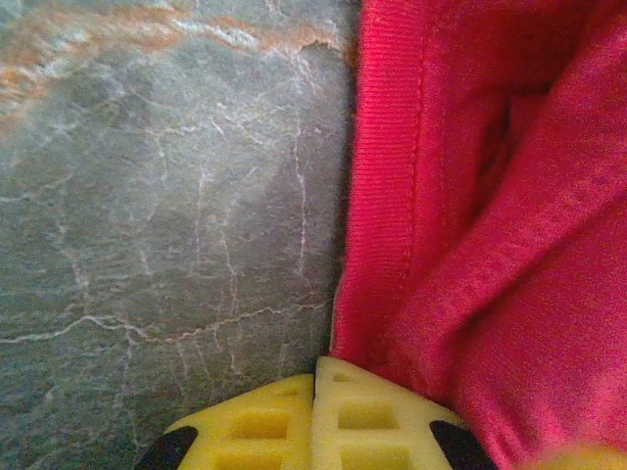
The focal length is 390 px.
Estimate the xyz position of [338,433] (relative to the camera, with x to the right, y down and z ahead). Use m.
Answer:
(0.005, 0.031, 0.061)

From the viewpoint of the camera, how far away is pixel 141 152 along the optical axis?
0.198 feet

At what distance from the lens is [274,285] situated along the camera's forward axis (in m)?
0.080

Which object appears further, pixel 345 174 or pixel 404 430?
pixel 345 174

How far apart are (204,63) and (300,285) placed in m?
0.047

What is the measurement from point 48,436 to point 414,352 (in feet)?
0.218

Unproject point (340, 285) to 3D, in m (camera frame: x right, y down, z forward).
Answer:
(0.007, 0.011, 0.087)

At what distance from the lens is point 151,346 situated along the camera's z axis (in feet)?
0.227

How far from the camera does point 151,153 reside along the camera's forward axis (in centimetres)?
6.1

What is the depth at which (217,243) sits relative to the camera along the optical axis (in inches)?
2.80

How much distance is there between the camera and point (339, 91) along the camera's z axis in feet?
0.251

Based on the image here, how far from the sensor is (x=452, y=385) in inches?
2.83

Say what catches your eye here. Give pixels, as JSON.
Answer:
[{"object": "red t-shirt", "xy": [490, 196]}]

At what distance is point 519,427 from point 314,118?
0.064 meters

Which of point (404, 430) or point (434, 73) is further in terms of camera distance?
point (434, 73)

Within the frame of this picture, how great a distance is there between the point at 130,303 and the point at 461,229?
0.072 meters

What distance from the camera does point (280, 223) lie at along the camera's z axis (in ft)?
0.253
